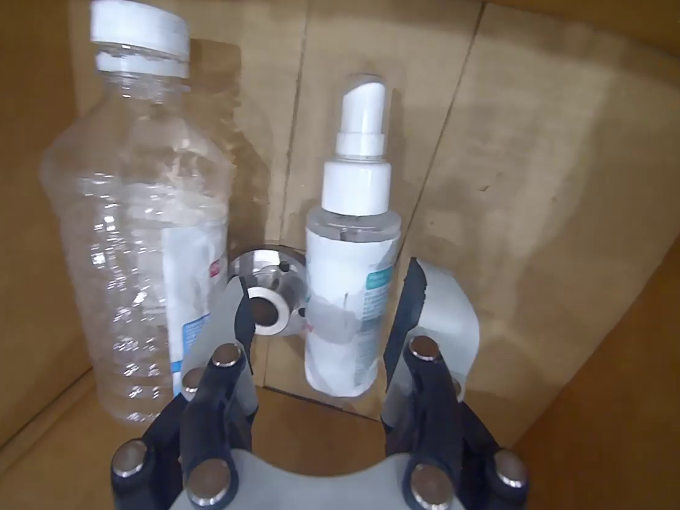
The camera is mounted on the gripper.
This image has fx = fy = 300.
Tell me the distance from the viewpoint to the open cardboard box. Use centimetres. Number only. 10.6
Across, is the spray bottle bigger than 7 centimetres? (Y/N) N
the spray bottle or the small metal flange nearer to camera spray bottle
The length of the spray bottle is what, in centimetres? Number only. 13.1
